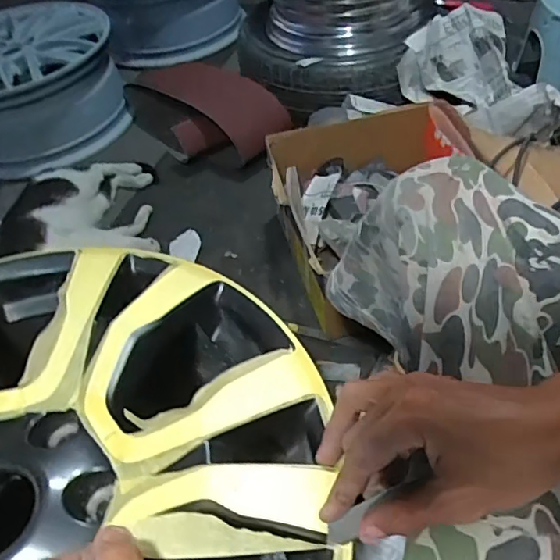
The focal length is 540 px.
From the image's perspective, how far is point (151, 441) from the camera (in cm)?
39.5

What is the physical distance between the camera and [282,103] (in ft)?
3.98

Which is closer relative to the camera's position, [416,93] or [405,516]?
[405,516]

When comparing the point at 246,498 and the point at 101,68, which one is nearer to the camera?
the point at 246,498

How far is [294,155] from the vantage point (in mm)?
1035

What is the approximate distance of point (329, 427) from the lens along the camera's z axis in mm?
360

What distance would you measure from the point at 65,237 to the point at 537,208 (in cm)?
85.5

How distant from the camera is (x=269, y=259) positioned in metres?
1.04

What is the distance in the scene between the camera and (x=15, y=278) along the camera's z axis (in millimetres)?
528

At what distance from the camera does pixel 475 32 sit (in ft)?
3.93

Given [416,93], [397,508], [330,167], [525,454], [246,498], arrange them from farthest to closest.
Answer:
[416,93] > [330,167] > [246,498] > [397,508] > [525,454]

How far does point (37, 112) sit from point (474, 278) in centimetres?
122.8

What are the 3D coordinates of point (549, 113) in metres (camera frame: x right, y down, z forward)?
(0.554, -0.342, 1.074)

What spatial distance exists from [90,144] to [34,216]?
0.46 m

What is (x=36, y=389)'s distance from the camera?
43.9 cm

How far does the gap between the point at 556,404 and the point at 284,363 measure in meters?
0.20

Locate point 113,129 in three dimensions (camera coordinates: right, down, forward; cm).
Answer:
(-44.0, -40.0, 145.2)

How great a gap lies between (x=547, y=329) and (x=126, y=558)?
0.31 meters

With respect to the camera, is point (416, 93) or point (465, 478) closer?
point (465, 478)

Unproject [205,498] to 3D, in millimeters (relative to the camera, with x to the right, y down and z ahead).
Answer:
(-48, 141, 350)

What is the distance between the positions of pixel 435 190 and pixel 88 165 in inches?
39.15

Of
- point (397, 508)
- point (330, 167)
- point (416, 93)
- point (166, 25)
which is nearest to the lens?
point (397, 508)

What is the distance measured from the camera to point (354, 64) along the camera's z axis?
1.20m
